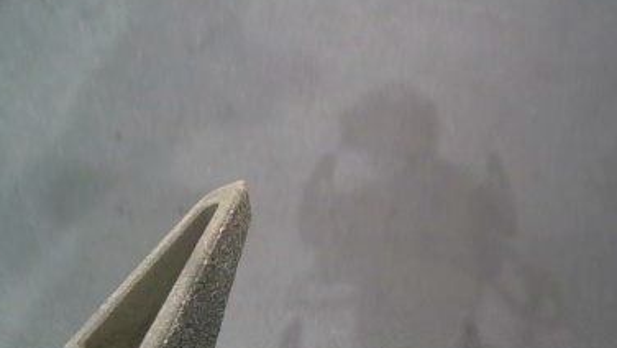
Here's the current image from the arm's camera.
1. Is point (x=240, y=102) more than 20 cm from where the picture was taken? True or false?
True.
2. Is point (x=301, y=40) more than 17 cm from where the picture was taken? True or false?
True.
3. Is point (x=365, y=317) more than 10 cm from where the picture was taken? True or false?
True.
